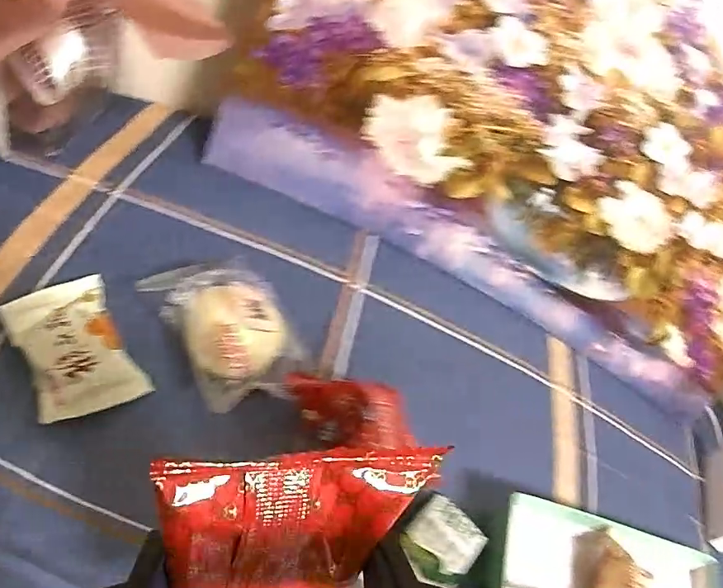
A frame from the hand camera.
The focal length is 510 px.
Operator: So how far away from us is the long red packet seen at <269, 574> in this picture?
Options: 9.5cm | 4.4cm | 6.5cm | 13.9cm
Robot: 9.5cm
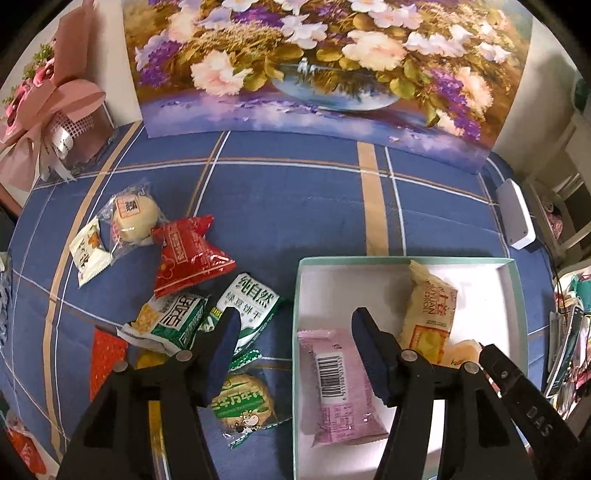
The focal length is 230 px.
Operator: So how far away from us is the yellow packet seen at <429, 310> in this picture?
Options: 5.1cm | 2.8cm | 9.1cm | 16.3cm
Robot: 16.3cm
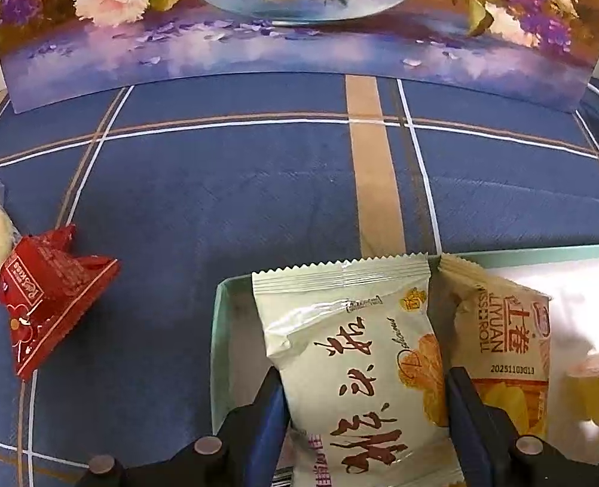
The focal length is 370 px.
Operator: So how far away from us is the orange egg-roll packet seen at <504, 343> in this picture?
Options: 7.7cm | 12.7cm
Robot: 12.7cm
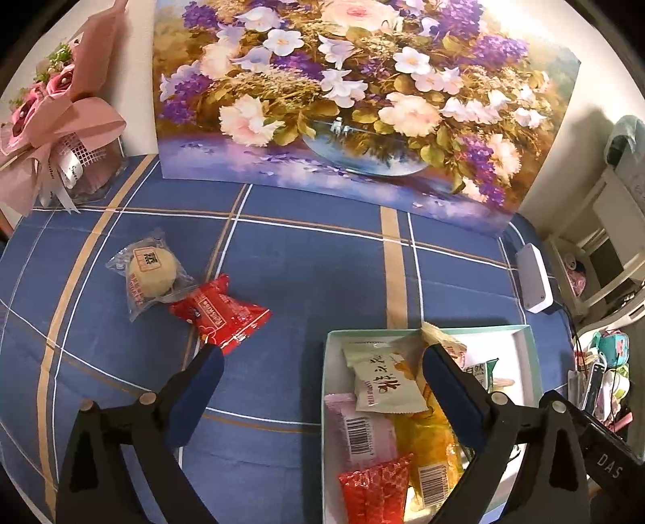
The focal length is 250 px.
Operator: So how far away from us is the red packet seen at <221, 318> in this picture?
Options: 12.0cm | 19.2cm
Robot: 19.2cm
